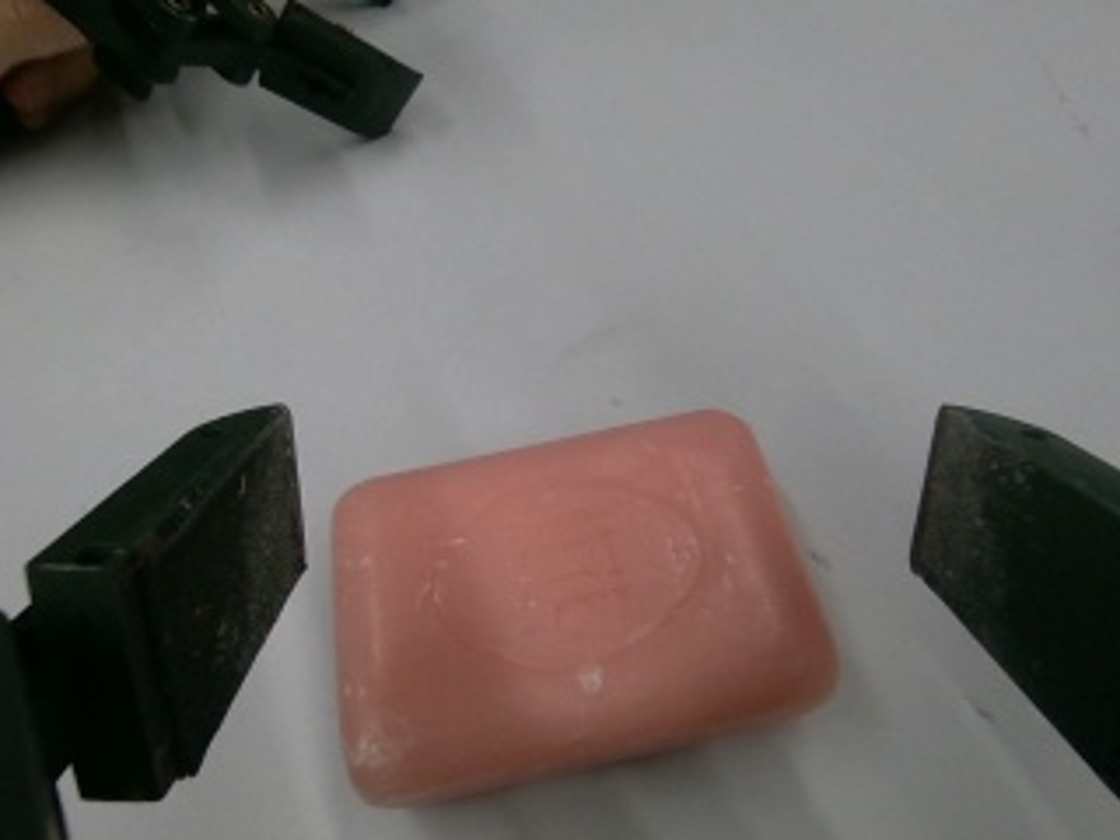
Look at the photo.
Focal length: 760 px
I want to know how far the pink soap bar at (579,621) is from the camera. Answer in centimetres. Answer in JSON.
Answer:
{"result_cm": 11.8}
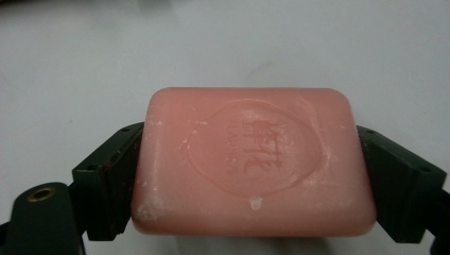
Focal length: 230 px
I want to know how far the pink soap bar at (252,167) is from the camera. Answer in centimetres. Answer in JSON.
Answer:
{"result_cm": 7.4}
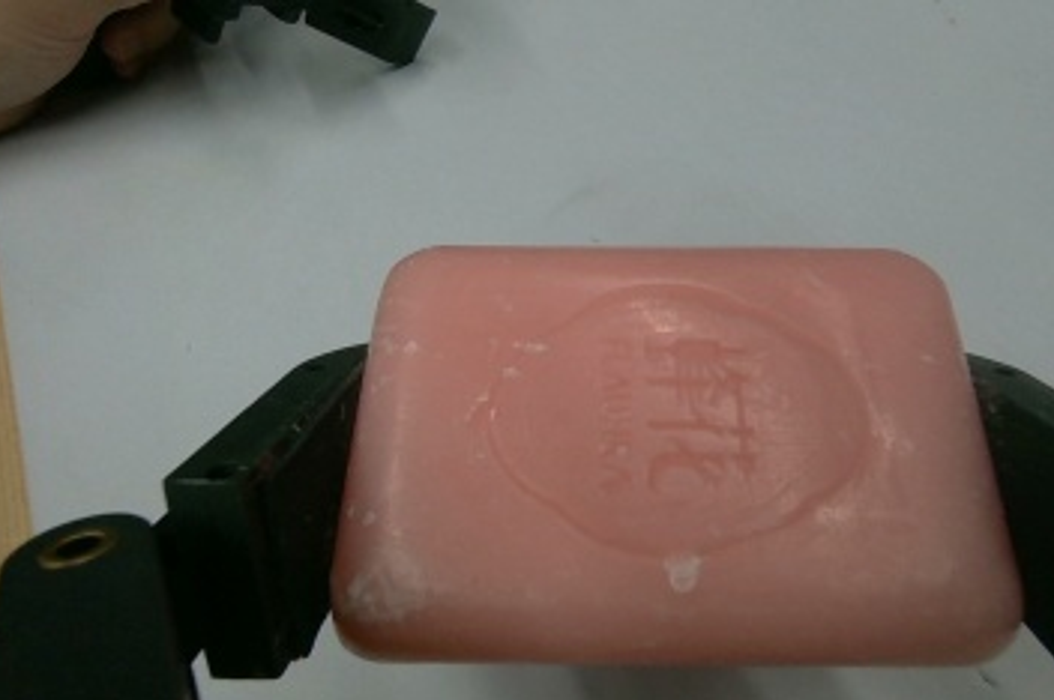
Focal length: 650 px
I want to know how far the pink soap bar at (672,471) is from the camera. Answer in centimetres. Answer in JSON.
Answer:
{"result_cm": 7.4}
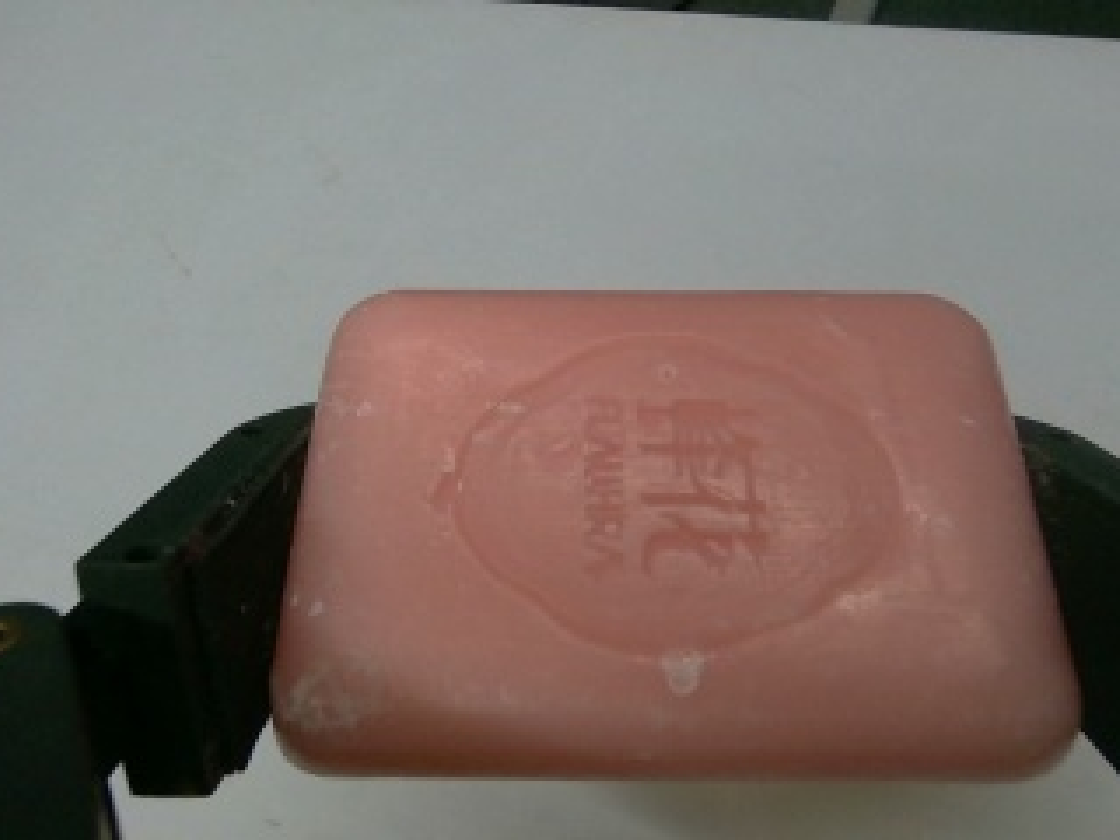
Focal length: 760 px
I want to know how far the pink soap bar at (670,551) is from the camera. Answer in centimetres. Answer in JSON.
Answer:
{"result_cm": 7.4}
